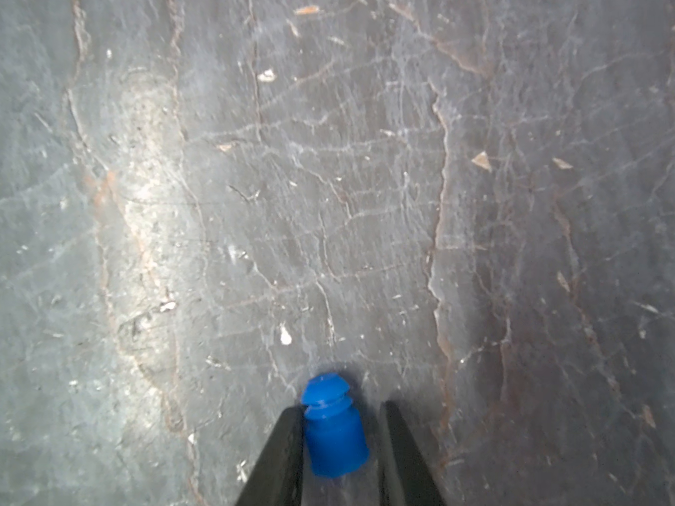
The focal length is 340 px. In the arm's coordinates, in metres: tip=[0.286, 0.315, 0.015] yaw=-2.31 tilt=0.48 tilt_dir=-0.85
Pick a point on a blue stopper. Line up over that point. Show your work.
Blue stopper: pixel (331, 428)
Spot straight below the gripper: (337, 434)
Error right in the picture ≈ -0.002 m
Error up in the picture ≈ 0.004 m
Picture right, in the arm's axes = (cos(yaw), sin(yaw)) = (cos(-2.31), sin(-2.31)) = (-0.674, -0.739)
Picture up, in the arm's axes = (-sin(yaw), cos(yaw)) = (0.739, -0.674)
Move = error right × picture right + error up × picture up = -0.002 × (-0.674, -0.739) + 0.004 × (0.739, -0.674) = (0.004, -0.001) m
Target = tip + move = (0.286, 0.315) + (0.004, -0.001) = (0.290, 0.314) m
Length of the move = √(0.004² + (-0.001)²) = 0.004 m
Lined up before the move (within 0.02 m)? 0.004 < 0.02, so yes
